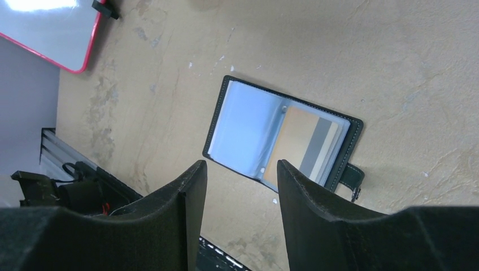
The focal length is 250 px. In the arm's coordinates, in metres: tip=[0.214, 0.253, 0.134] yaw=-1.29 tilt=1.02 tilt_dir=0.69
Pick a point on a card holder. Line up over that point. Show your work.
Card holder: at (270, 127)
Spot straight below the gripper: (304, 154)
Offset right in the picture ~ -0.036 m
Offset up in the picture ~ 0.029 m
Picture right, in the arm's axes = (cos(yaw), sin(yaw)) = (cos(-1.29), sin(-1.29)) = (0.277, -0.961)
Picture up, in the arm's axes = (-sin(yaw), cos(yaw)) = (0.961, 0.277)
Move = offset right * picture right + offset up * picture up = -0.036 * (0.277, -0.961) + 0.029 * (0.961, 0.277) = (0.018, 0.043) m
Target = tip + move = (0.214, 0.253) + (0.018, 0.043) = (0.232, 0.296) m
Length of the move = sqrt(0.018**2 + 0.043**2) = 0.047 m
Lined up to begin with (within 0.02 m)? 0.047 >= 0.02, so no
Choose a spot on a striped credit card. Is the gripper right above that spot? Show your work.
Striped credit card: at (307, 138)
Spot straight below the gripper: (304, 154)
Offset right in the picture ~ 0.003 m
Offset up in the picture ~ 0.017 m
Picture right, in the arm's axes = (cos(yaw), sin(yaw)) = (cos(-1.29), sin(-1.29)) = (0.277, -0.961)
Picture up, in the arm's axes = (-sin(yaw), cos(yaw)) = (0.961, 0.277)
Move = offset right * picture right + offset up * picture up = 0.003 * (0.277, -0.961) + 0.017 * (0.961, 0.277) = (0.017, 0.002) m
Target = tip + move = (0.214, 0.253) + (0.017, 0.002) = (0.231, 0.255) m
Length of the move = sqrt(0.017**2 + 0.002**2) = 0.017 m
Lined up (within 0.02 m)? 0.017 < 0.02, so yes
